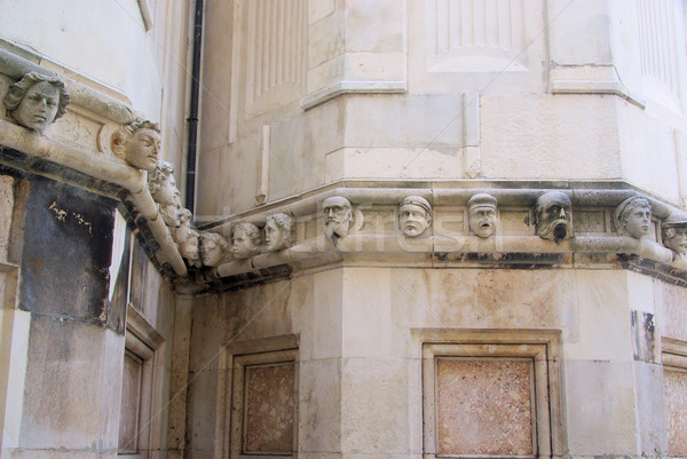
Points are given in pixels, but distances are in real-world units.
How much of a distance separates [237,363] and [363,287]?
4.89 ft

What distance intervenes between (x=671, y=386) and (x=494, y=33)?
9.80 ft

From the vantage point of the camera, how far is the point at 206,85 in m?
7.60

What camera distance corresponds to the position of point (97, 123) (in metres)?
4.79

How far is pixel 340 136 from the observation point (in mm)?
6324

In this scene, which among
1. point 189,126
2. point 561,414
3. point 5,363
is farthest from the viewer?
point 189,126

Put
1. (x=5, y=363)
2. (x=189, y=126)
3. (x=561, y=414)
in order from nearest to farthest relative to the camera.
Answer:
(x=5, y=363), (x=561, y=414), (x=189, y=126)

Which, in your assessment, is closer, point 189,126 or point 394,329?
point 394,329

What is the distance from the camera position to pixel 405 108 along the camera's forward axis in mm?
6328

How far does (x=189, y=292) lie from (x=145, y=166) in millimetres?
2484

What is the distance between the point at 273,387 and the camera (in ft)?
21.9

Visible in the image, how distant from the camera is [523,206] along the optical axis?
6.04 meters

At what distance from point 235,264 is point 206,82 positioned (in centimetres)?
186

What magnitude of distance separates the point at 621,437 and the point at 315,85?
338 cm

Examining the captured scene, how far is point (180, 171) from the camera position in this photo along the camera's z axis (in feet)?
24.0

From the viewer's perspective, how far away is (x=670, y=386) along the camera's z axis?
6434mm

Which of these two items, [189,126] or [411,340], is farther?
[189,126]

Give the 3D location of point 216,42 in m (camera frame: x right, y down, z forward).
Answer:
(-1.13, -1.66, 7.62)

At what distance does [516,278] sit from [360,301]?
1117mm

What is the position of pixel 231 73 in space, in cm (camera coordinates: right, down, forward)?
(-97, -135, 739)

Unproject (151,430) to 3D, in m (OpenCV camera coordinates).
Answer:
(-1.48, 1.56, 6.61)

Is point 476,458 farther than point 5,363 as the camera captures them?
Yes

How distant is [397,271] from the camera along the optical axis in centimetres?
604
